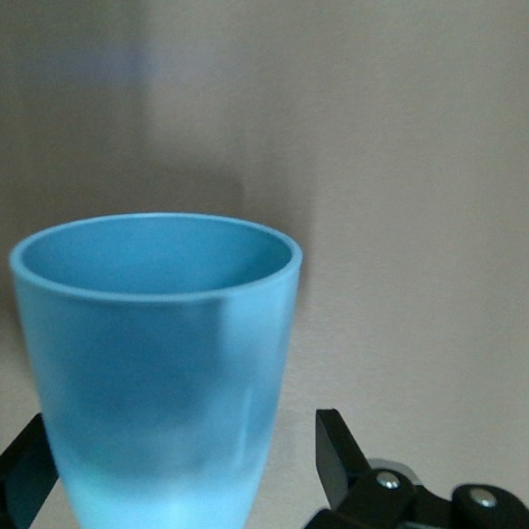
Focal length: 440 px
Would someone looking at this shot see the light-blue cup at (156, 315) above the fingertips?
yes
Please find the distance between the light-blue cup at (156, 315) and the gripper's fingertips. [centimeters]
8.1
